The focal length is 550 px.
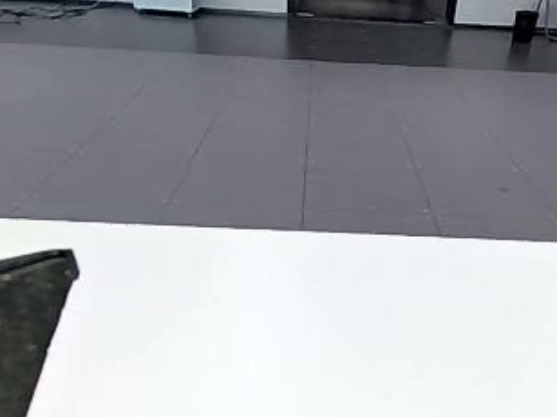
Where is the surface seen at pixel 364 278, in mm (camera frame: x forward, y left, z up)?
(399, -63, -52)

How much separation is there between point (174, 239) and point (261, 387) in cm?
18.3

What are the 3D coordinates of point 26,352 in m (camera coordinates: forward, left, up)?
(0.090, 0.038, -0.022)

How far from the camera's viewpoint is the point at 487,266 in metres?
0.412

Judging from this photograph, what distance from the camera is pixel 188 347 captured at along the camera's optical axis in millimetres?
340

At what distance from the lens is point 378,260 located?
1.387 ft

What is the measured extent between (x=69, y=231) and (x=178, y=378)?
0.197 meters

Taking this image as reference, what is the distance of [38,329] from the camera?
94mm

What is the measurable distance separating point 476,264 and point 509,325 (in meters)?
0.078

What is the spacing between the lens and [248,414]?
0.289 meters

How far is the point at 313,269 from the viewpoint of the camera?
1.352ft

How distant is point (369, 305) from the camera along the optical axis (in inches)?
14.50

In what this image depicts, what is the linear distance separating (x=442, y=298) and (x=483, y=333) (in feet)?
0.143

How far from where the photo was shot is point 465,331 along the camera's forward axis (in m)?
0.341

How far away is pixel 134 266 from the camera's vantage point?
421 millimetres

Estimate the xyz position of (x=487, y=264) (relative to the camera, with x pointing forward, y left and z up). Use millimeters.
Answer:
(415, -166, -44)
